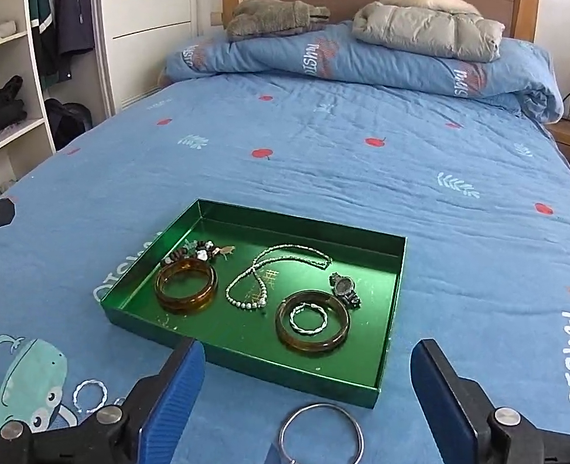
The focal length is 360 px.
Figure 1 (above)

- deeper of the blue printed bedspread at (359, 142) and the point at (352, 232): The blue printed bedspread at (359, 142).
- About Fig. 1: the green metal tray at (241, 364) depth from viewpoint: 31.0 centimetres.
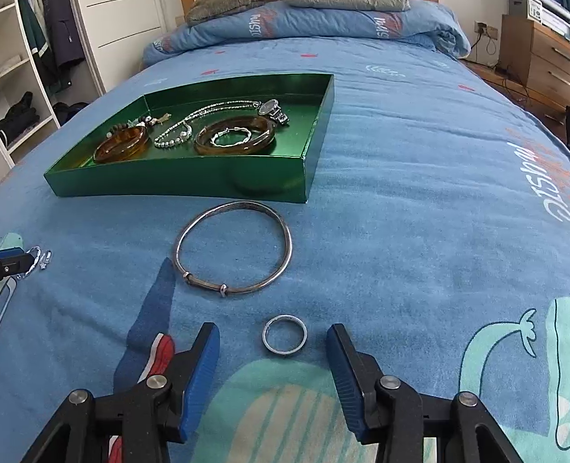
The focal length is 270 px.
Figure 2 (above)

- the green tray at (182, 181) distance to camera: 18.8 centimetres.
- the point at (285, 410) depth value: 9.6 centimetres.
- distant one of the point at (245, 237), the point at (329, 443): The point at (245, 237).
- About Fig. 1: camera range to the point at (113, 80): 139.5 centimetres.
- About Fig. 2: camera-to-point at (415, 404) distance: 5.9 centimetres.
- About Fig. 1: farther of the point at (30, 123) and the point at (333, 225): The point at (30, 123).
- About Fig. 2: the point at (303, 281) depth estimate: 13.8 centimetres.
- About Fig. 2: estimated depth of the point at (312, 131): 18.0 centimetres.
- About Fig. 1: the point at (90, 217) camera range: 55.6 centimetres.
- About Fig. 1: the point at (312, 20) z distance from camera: 124.0 centimetres.
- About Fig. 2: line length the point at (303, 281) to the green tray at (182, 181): 11.5 centimetres.
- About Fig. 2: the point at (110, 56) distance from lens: 110.0 centimetres.
